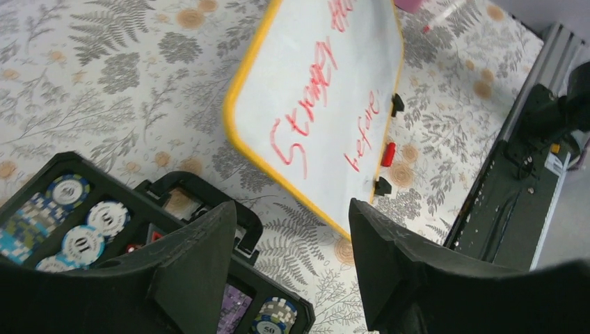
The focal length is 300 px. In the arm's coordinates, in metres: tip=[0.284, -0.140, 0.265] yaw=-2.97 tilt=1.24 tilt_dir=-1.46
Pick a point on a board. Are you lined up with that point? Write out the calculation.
Board: at (308, 101)
Where the gripper would land, going straight down: (259, 250)
Error right in the image ≈ 0.026 m
Error up in the image ≈ 0.113 m
Image right, in the arm's axes = (cos(yaw), sin(yaw)) = (cos(-2.97), sin(-2.97)) = (-0.985, -0.171)
Image up, in the arm's axes = (-sin(yaw), cos(yaw)) = (0.171, -0.985)
Move = error right × image right + error up × image up = 0.026 × (-0.985, -0.171) + 0.113 × (0.171, -0.985) = (-0.006, -0.116) m
Goal = tip + move = (0.284, -0.140) + (-0.006, -0.116) = (0.278, -0.256) m
Length of the move = √((-0.006)² + (-0.116)²) = 0.116 m
Lined up (within 0.02 m)? 0.116 ≥ 0.02, so no
